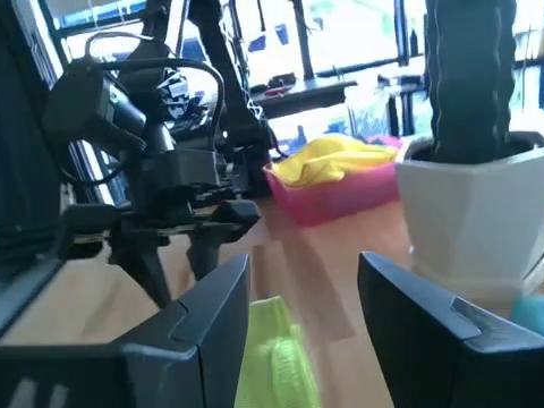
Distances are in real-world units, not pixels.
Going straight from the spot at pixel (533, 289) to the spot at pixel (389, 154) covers 13 inches.
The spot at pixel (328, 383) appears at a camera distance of 11 inches.
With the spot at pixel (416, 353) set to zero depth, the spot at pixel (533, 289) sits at 10 inches.
